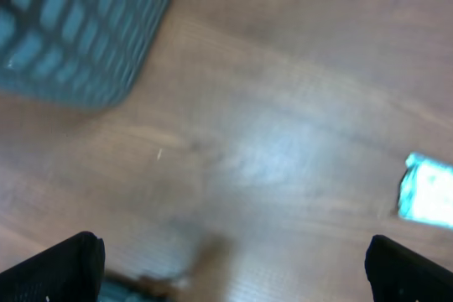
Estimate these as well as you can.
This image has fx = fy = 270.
I need the approach-axis distance from the fingertips to the teal packet at (448, 196).
Answer:
~22.0 cm.
The teal packet at (448, 196), left or right of the fingertips, and how much?
Answer:
28.5 cm to the right.
